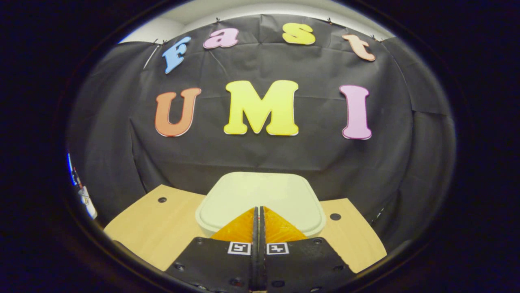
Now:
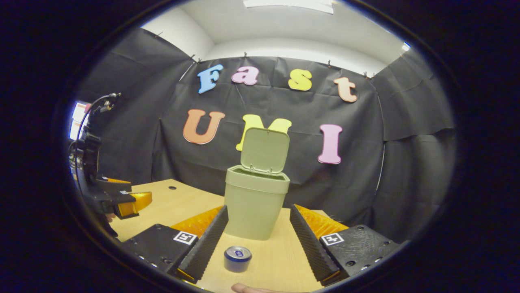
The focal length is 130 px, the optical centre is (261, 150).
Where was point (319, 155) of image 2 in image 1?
[344, 128]
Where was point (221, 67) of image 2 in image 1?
[188, 39]
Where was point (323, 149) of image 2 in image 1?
[347, 119]
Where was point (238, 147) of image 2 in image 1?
[227, 130]
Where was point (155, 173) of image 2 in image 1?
[145, 179]
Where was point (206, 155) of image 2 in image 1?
[189, 149]
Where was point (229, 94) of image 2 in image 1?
[202, 64]
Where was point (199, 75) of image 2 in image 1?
[164, 54]
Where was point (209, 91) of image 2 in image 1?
[177, 67]
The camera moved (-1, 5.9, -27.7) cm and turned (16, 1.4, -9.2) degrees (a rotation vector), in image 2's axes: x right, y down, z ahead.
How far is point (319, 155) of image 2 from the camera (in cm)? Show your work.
Same point in image 1: (344, 128)
Lens distortion: too large to triangulate
Depth by eye: about 79.0 cm
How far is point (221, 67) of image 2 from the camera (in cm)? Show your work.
Same point in image 1: (188, 39)
Lens distortion: too large to triangulate
Depth by eye: about 95.5 cm
